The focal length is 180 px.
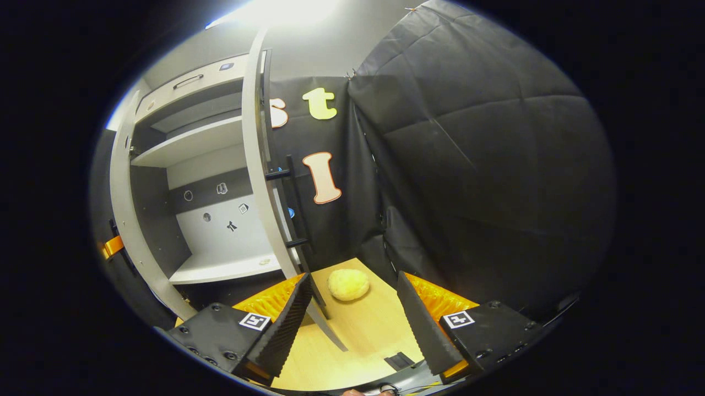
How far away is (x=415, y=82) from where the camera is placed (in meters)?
0.480

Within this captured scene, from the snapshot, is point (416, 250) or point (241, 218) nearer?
point (241, 218)

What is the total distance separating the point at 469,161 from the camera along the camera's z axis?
0.429 metres

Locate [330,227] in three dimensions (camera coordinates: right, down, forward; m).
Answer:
(-0.131, 0.162, 0.962)

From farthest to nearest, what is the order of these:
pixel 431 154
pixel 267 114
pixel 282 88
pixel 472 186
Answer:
pixel 282 88 > pixel 431 154 > pixel 472 186 > pixel 267 114

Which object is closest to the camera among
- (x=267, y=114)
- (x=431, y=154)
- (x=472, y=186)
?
(x=267, y=114)

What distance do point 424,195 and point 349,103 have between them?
0.791 m

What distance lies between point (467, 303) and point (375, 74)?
97.8 cm

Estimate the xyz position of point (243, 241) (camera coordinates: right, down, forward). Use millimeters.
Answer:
(-452, 184, 607)

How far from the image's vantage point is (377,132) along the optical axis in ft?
2.729

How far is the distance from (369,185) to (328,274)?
610 mm

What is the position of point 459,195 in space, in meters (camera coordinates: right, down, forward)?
(0.354, -0.025, 0.516)

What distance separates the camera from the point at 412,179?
2.442 ft

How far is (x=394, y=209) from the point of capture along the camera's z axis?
40.42 inches

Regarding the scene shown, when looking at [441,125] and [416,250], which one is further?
[416,250]

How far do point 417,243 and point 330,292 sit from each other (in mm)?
587

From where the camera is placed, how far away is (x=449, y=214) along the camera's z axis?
0.600 m

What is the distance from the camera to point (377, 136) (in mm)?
862

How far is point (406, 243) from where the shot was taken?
99.3 cm

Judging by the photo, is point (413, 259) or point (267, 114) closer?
point (267, 114)

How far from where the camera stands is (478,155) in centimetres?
39.3

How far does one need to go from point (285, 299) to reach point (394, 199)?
947mm

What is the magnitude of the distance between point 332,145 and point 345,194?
1.076 ft
